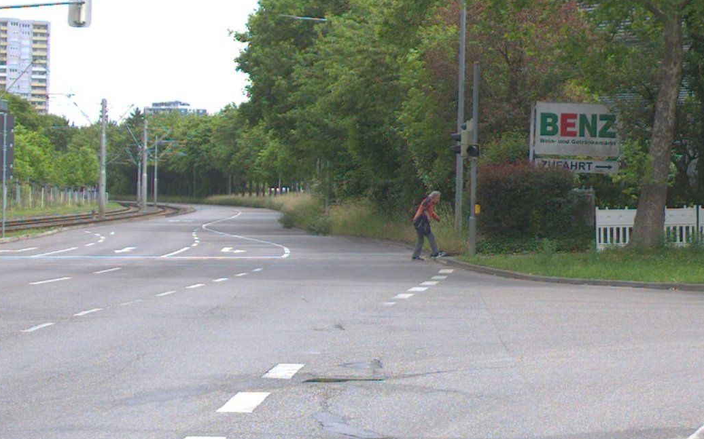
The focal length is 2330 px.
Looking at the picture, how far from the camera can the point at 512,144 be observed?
183 feet

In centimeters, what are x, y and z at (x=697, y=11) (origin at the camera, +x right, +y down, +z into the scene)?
(662, -396, 4444)

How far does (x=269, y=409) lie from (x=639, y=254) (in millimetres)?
30759

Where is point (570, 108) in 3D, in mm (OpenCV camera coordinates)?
(5178, -2613, 55082)

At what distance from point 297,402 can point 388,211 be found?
5993cm

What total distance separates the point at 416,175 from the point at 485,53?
58.6 feet

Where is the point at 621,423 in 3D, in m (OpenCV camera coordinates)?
(1.80, 1.35, 15.46)

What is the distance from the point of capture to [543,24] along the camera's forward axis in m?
58.0

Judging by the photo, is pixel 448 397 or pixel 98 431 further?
pixel 448 397

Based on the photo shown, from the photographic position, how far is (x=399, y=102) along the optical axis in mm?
69973

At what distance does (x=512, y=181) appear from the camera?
53266 millimetres

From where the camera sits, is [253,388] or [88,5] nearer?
[253,388]

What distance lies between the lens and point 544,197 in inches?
2103

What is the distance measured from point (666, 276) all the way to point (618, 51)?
1386 centimetres

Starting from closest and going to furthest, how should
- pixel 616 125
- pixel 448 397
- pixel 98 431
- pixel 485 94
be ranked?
pixel 98 431 < pixel 448 397 < pixel 616 125 < pixel 485 94

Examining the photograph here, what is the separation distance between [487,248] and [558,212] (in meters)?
5.22

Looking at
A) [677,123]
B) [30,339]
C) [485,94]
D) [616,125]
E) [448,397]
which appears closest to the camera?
[448,397]

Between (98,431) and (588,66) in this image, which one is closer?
(98,431)

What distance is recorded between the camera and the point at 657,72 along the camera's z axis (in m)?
55.5

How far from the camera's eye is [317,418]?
15559mm

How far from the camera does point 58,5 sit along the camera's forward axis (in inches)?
2090

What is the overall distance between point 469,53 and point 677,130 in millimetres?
16793

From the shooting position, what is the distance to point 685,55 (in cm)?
4645
